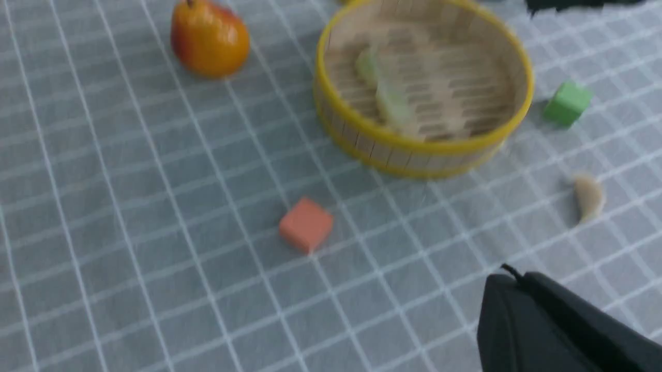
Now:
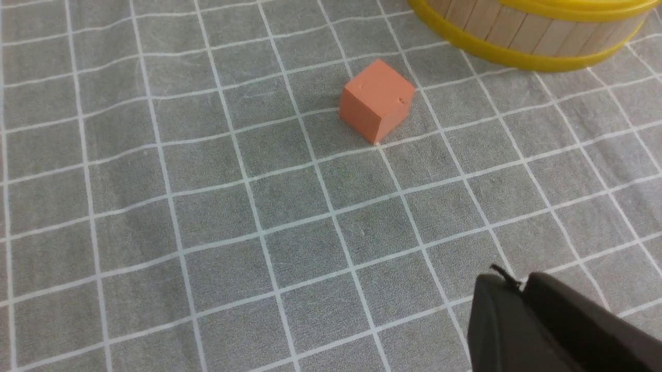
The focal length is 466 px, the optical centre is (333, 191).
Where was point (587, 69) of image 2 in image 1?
[469, 172]
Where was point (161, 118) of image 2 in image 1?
[141, 254]
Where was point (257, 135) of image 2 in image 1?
[217, 258]
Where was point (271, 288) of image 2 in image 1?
out of view
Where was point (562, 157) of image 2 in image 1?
[451, 247]
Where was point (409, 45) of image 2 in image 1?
[331, 166]
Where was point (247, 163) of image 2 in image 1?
[210, 283]
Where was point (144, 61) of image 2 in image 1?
[123, 205]
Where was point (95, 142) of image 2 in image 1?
[90, 281]
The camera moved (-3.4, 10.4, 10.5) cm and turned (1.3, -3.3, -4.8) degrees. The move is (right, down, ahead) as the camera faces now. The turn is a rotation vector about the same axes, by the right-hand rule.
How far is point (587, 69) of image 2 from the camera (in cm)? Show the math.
Match in image 1: (469, 172)
Lens distortion: small
Corrected for the turn = (469, 172) rotated by (-1.3, 3.3, 4.8) degrees = (499, 195)
Parallax in y = 195 - 69 = 126 px
Pixels from centre = 195 - 191 = 4 px
Depth = (focal length * move down - pixels from centre * move ahead) / parallax = (466 * 10.4 - 4 * 10.5) / 126 = (4846.4 - 42) / 126 = 4804.4 / 126 = 38.1 cm
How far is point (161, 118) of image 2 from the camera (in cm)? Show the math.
Match in image 1: (141, 254)
Lens distortion: small
Corrected for the turn = (141, 254) rotated by (-1.3, 3.3, 4.8) degrees = (166, 248)
Parallax in y = 248 - 118 = 130 px
Pixels from centre = 248 - 191 = 57 px
Depth = (focal length * move down - pixels from centre * move ahead) / parallax = (466 * 10.4 - 57 * 10.5) / 130 = (4846.4 - 598.5) / 130 = 4247.9 / 130 = 32.7 cm
